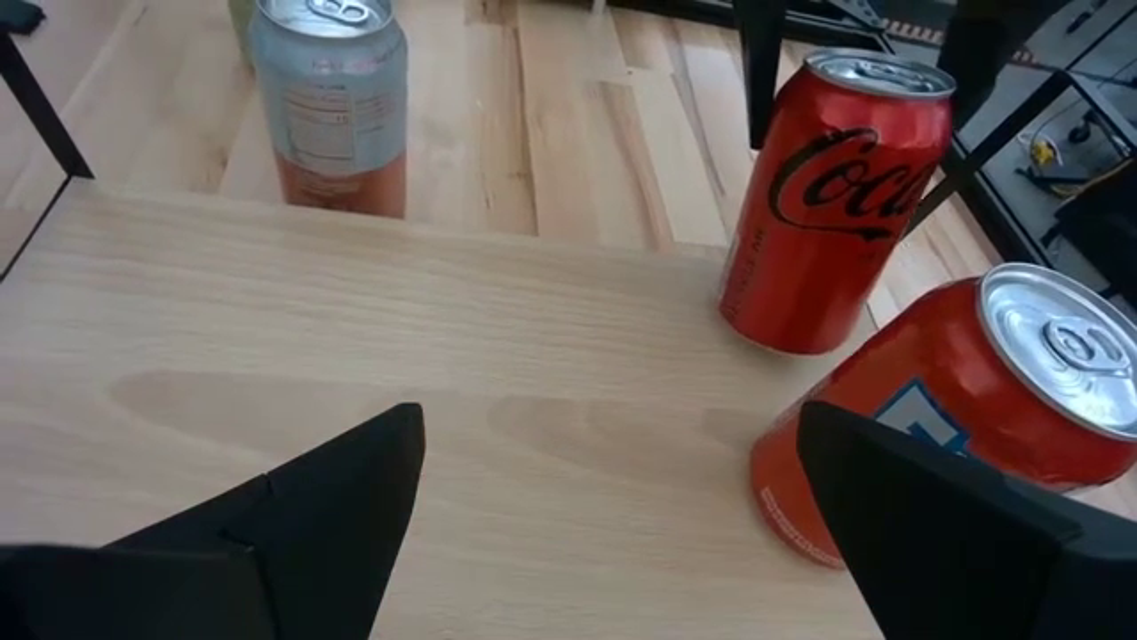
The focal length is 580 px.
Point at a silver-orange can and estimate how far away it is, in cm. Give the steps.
Pixel: (325, 43)
Endpoints: (265, 109), (407, 109)
Size in the image = 407 - 265 = 142 px
Physical size ≈ 6.3 cm
Depth = focal length × physical size / size in the image = 580 × 6.3 / 142 = 25.7 cm
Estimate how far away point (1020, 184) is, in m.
2.300
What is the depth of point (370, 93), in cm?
25.4
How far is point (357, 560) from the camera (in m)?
0.080
